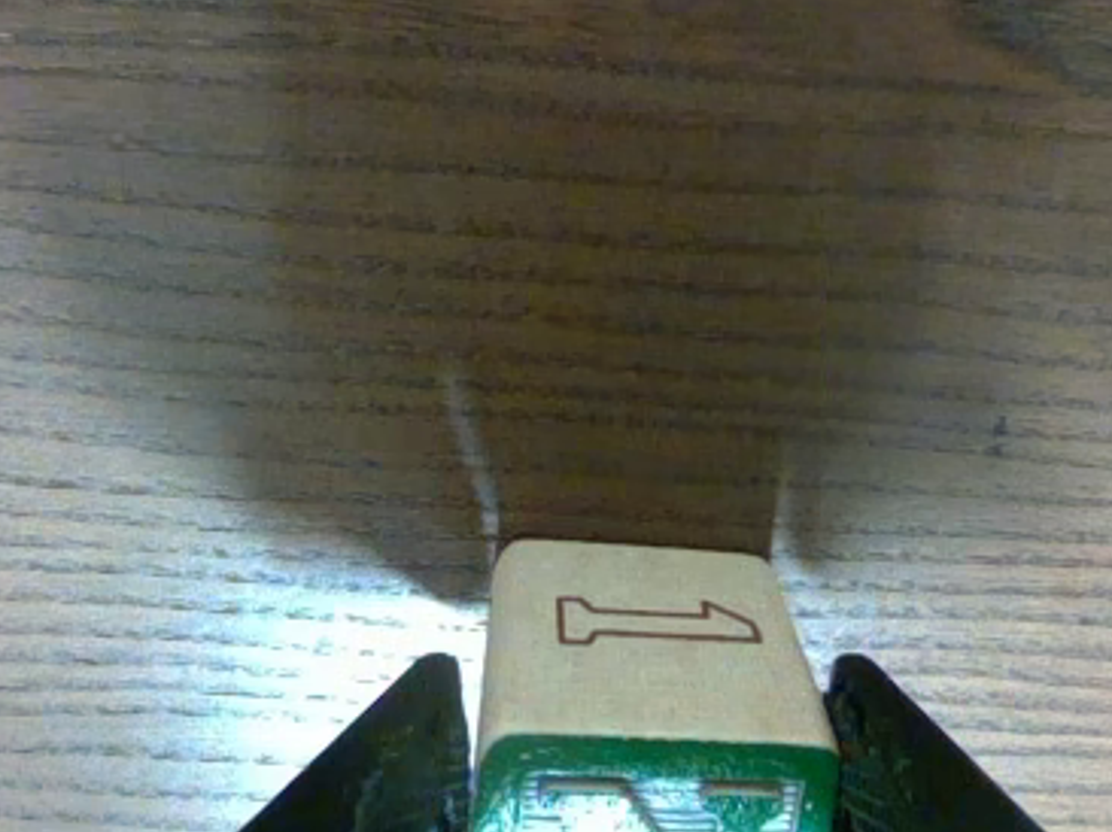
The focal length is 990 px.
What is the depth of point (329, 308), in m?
0.094
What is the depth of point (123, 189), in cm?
8.9
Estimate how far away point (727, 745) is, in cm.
7.6
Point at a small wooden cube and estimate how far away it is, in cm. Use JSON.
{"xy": [657, 742], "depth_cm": 7.6}
